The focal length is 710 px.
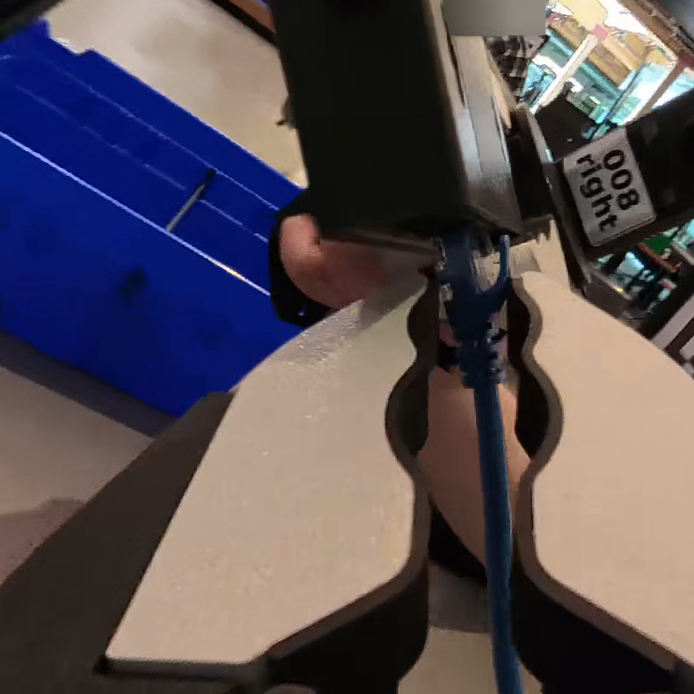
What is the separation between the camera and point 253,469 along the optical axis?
87mm

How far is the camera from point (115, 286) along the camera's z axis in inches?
15.45

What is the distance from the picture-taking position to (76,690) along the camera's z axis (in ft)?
0.220

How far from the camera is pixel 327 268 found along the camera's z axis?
24.9cm

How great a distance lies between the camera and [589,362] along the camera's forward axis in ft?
0.320

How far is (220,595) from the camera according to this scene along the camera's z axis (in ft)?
0.240

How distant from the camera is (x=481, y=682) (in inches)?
15.75

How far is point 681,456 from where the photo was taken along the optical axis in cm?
8.0

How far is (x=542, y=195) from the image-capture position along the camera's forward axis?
0.238m
